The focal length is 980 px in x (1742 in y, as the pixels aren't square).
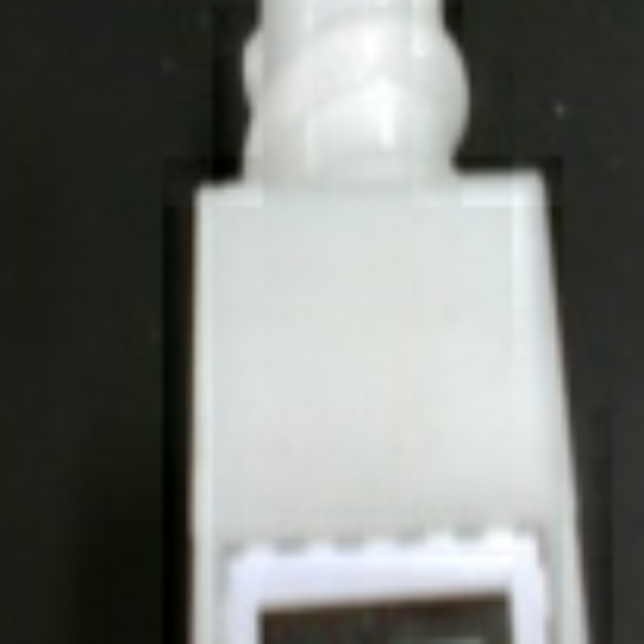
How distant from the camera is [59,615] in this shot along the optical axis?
10.8 centimetres

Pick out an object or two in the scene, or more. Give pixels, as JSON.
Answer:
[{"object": "white leg", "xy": [378, 359]}]

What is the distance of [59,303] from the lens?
0.118 m

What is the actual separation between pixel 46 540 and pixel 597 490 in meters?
0.062

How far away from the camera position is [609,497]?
11.2 centimetres

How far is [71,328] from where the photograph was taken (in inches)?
4.62

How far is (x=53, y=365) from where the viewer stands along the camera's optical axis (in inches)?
4.57

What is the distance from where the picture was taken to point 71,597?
0.108 metres

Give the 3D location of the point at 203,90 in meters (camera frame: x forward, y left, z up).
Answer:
(0.126, 0.015, 0.017)

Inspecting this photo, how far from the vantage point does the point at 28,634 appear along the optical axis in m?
0.107

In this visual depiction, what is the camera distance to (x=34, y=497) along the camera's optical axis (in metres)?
0.112

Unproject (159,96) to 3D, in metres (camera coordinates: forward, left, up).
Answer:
(0.126, 0.021, 0.016)

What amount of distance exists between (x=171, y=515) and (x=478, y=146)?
0.046 m
